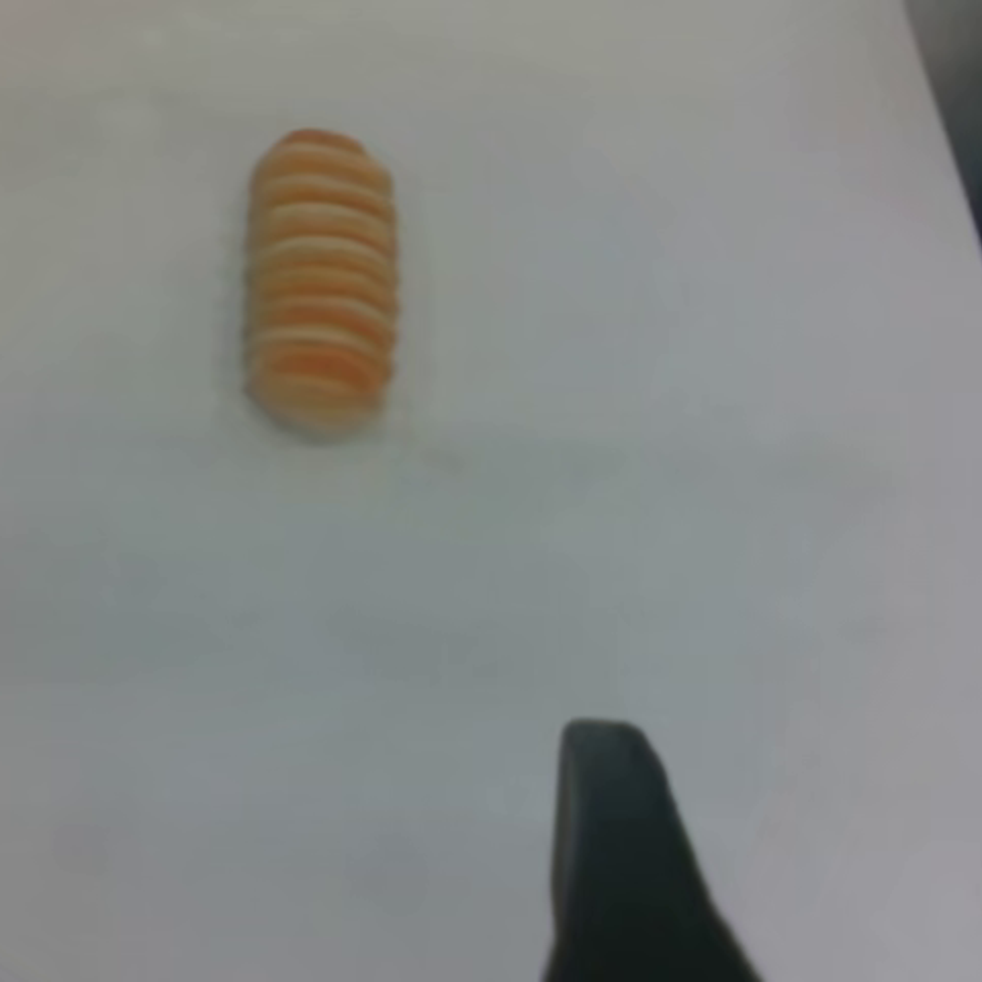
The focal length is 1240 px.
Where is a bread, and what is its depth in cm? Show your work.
Location: (322, 281)
Endpoints: (246, 282), (397, 282)
Size in pixels = 397 - 246 = 151 px
True size: about 6.2 cm
Distance from the camera = focal length * true size / size in pixels = 1240 * 6.2 / 151 = 50.9 cm
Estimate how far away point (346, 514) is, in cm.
48.8
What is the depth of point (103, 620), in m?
0.46
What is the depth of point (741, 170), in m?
0.59
